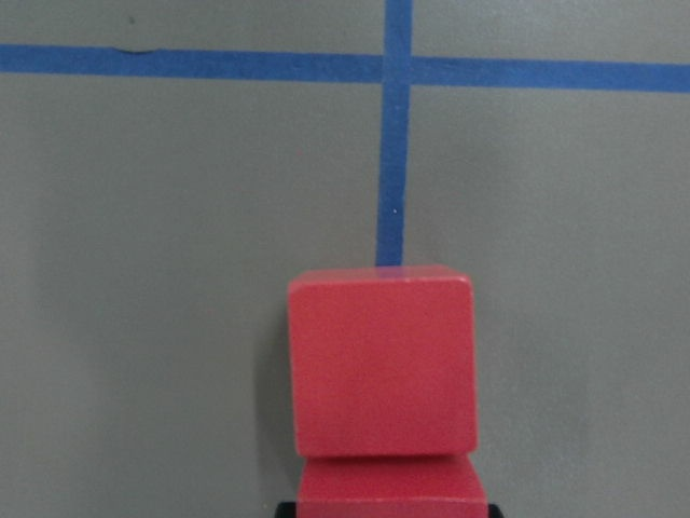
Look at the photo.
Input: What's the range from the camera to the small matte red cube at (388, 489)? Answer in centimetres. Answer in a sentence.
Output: The distance from the camera to the small matte red cube at (388, 489) is 12.9 centimetres.
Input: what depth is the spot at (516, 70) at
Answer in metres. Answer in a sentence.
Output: The spot at (516, 70) has a depth from the camera of 0.179 metres.
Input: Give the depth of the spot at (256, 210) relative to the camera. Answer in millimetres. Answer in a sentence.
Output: The depth of the spot at (256, 210) is 186 millimetres.
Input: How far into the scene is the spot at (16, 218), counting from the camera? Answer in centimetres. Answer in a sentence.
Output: The depth of the spot at (16, 218) is 19.0 centimetres.
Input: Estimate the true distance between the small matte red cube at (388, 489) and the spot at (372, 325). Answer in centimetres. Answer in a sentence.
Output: Measured point to point, the small matte red cube at (388, 489) and the spot at (372, 325) are 4.2 centimetres apart.
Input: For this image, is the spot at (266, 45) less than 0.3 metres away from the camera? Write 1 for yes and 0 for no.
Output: 1
